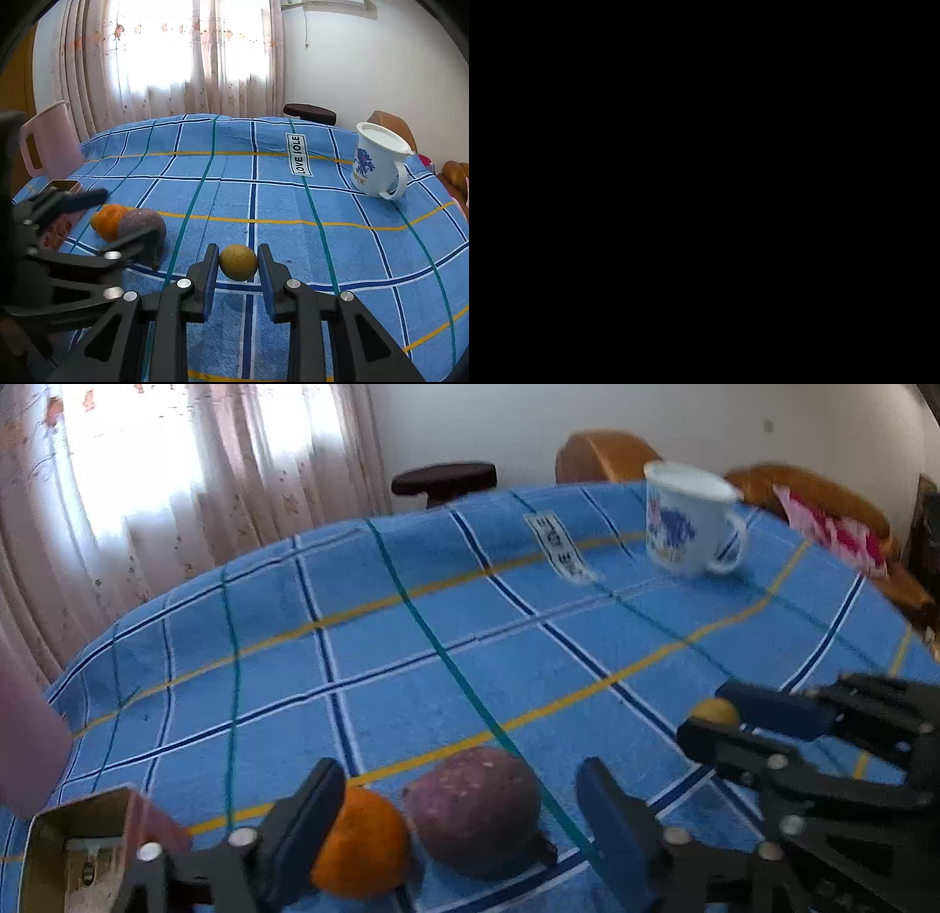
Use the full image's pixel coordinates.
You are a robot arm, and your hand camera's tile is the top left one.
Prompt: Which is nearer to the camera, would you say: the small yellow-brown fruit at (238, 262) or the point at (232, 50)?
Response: small yellow-brown fruit at (238, 262)

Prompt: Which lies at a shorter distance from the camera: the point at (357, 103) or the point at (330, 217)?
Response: point at (330, 217)

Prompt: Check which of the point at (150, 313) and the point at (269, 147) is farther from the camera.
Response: point at (269, 147)

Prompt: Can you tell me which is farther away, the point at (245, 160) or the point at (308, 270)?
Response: point at (245, 160)

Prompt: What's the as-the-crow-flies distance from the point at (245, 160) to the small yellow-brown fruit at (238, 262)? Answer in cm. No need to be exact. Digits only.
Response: 22

